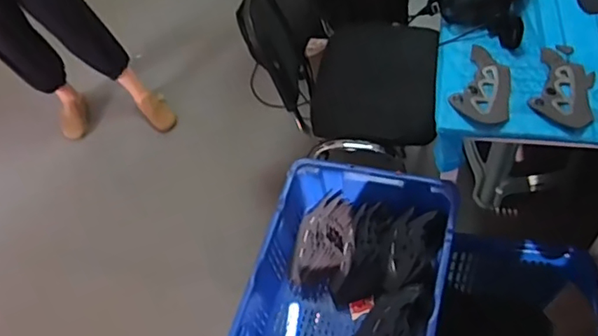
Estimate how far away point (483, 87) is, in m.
1.198
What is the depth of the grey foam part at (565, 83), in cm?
119.6
